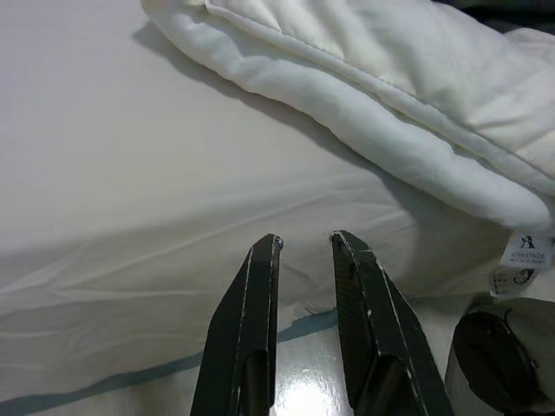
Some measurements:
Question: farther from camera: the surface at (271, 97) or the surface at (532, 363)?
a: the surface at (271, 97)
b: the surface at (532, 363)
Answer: b: the surface at (532, 363)

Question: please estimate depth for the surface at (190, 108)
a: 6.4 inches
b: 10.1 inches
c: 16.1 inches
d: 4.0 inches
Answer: b: 10.1 inches

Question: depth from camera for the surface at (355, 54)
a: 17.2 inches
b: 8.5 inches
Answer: b: 8.5 inches

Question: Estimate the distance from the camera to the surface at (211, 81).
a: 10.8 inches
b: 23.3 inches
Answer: a: 10.8 inches

